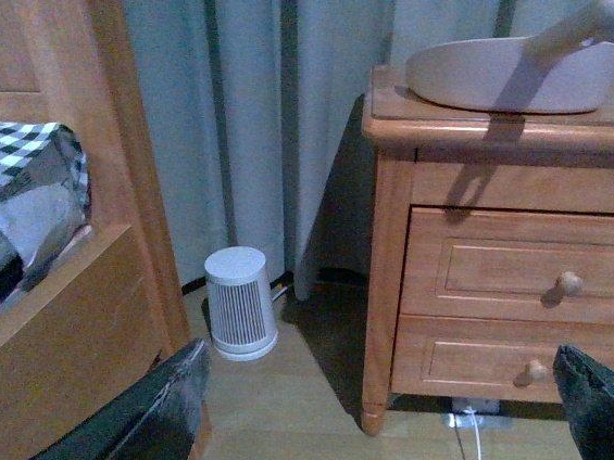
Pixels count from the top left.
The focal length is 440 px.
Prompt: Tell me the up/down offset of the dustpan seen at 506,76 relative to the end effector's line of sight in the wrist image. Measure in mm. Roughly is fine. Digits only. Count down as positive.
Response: -24

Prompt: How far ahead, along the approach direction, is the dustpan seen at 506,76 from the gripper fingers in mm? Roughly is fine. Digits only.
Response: 339

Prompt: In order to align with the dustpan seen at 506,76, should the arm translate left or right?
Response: right

